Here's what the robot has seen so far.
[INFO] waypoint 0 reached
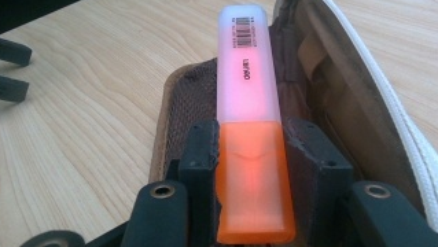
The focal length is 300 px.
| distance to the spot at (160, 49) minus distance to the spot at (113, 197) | 13.4 centimetres |
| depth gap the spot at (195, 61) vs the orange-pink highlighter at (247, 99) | 21.4 centimetres |
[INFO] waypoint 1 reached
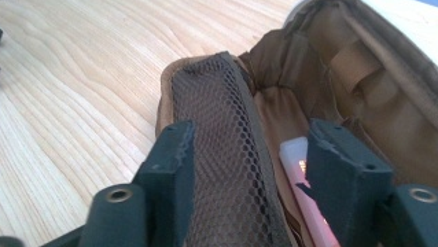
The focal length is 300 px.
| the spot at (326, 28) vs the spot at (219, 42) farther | The spot at (219, 42) |
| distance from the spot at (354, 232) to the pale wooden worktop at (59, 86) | 29.3 centimetres |
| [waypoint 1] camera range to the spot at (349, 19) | 19.2 centimetres |
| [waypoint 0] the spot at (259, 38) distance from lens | 14.8 centimetres |
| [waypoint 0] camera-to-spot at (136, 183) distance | 22.6 centimetres |
